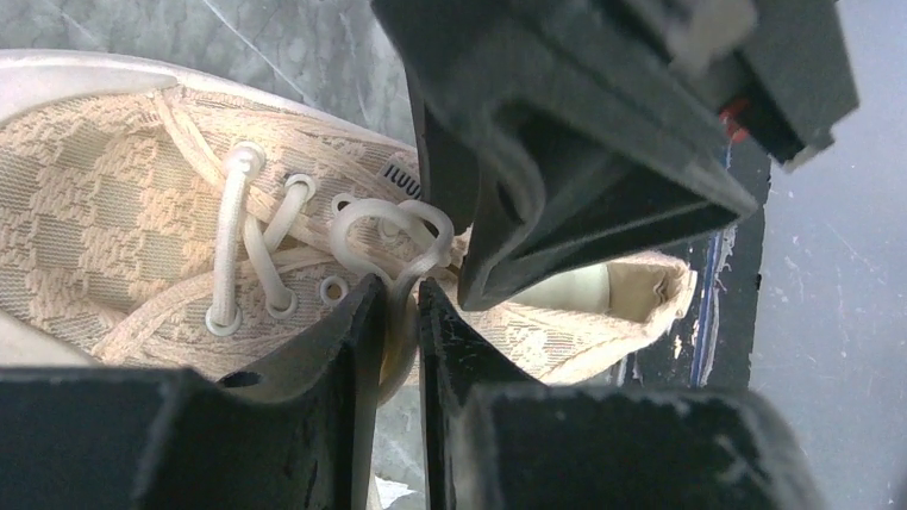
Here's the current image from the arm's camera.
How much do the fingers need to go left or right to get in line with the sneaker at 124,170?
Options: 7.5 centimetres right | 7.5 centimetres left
7.5 centimetres left
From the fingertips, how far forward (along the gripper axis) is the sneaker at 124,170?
1.7 centimetres.
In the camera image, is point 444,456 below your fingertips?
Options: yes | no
yes
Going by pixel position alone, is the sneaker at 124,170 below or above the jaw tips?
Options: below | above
above
